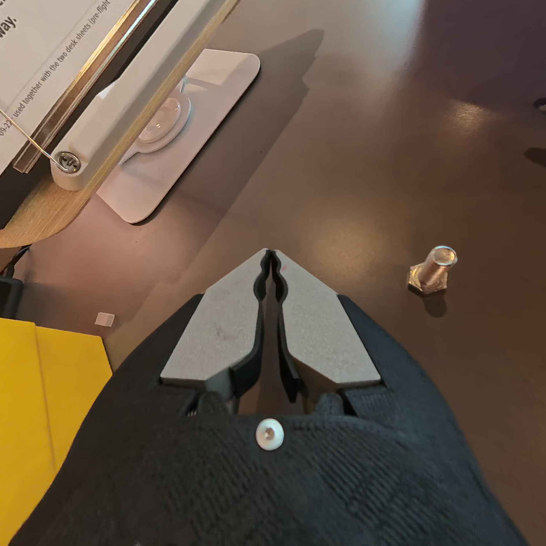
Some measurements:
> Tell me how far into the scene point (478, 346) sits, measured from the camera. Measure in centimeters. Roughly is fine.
The camera is 11 cm from point (478, 346).
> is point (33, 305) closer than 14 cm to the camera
No
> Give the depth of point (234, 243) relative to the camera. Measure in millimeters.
That's 188 mm.
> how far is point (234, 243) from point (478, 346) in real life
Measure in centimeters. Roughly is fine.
~16 cm
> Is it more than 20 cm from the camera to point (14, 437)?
No
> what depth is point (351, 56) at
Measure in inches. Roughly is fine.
Approximately 8 in.
